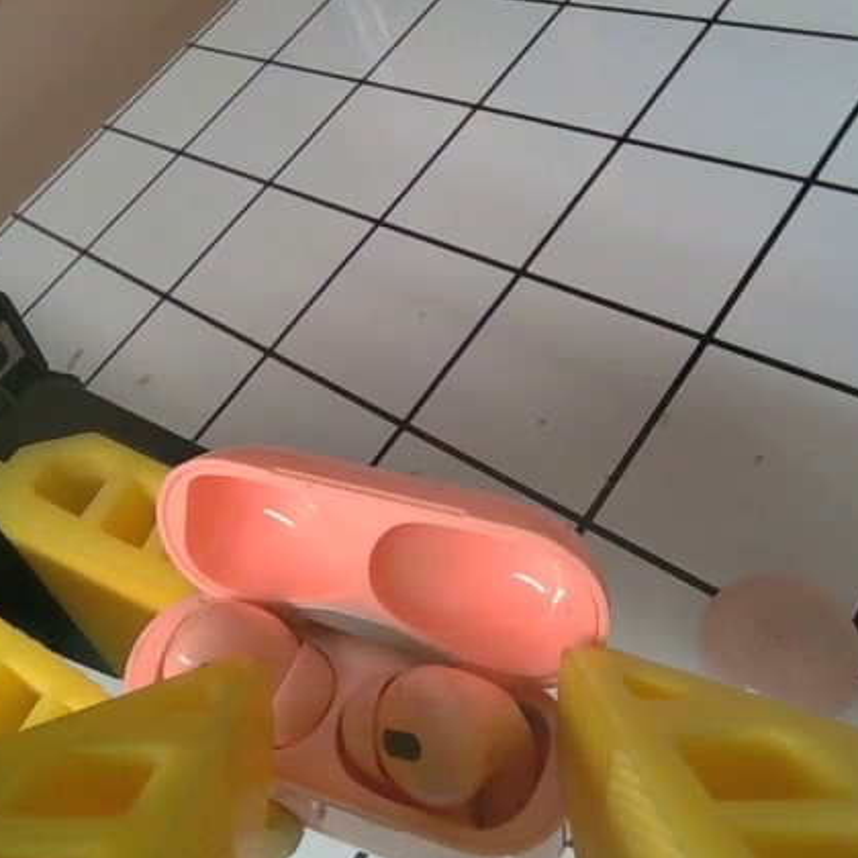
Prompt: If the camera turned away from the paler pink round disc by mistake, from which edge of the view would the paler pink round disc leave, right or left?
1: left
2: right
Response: 2

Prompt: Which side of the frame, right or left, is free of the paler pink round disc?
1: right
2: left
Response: 2

